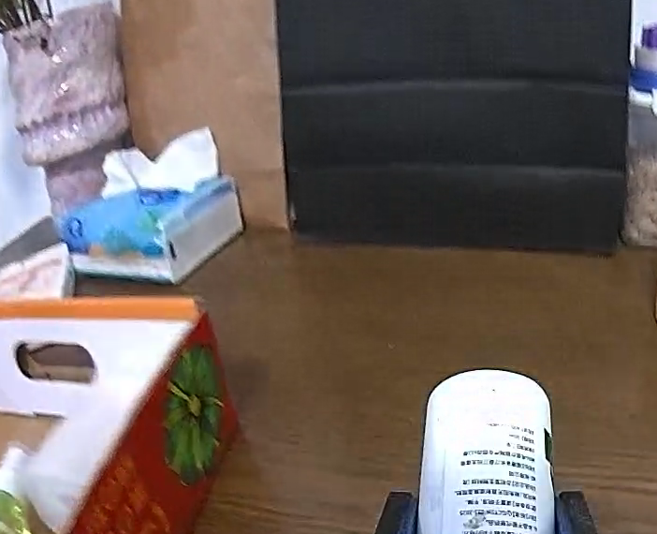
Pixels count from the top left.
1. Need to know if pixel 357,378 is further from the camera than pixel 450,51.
no
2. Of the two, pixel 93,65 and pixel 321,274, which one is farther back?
pixel 93,65
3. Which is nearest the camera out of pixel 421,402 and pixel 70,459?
pixel 70,459
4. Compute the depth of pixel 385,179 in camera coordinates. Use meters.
0.427 m
